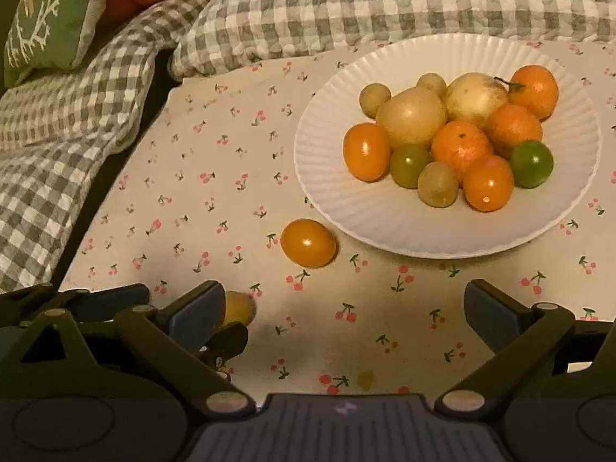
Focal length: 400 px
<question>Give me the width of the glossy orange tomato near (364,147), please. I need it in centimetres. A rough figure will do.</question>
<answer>3 centimetres</answer>
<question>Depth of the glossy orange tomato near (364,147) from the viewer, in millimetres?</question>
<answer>253 millimetres</answer>
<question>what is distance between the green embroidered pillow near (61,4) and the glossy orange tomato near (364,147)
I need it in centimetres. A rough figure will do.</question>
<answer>47 centimetres</answer>
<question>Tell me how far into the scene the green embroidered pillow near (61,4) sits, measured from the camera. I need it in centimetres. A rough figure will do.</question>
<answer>40 centimetres</answer>
